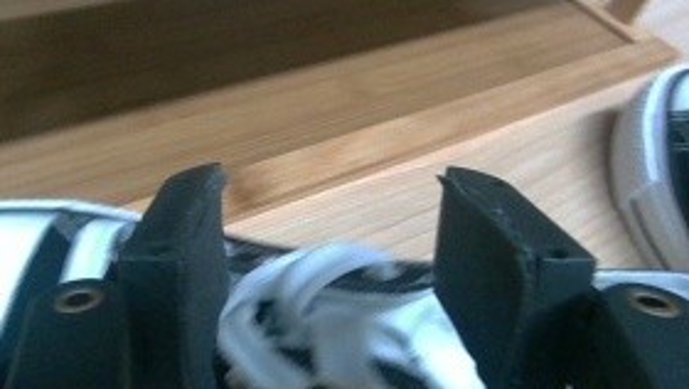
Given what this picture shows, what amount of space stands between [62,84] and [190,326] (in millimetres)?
226

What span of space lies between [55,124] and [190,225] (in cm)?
19.6

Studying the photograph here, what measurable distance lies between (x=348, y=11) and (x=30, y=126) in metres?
0.202

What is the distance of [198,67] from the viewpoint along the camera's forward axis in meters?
0.280

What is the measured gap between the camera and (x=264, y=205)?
0.231m

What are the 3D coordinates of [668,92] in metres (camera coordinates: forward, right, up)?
(0.280, 0.157, 0.050)

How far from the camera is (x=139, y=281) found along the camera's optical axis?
71 millimetres

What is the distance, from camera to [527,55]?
13.57 inches

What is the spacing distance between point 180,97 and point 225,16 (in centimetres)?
7.7

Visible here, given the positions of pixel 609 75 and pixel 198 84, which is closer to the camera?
pixel 198 84

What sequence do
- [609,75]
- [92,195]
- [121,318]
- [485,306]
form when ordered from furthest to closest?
[609,75]
[92,195]
[485,306]
[121,318]

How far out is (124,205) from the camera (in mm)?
218

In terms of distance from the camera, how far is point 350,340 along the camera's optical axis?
13.9 cm

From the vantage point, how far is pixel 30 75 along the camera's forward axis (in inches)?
9.96

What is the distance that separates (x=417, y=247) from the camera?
240mm

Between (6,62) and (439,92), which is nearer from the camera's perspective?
(6,62)

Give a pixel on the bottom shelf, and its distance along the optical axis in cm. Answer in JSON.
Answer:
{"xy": [168, 57], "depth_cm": 28.0}

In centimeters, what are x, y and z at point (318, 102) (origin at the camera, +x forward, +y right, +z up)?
(28.2, -1.4, 4.9)
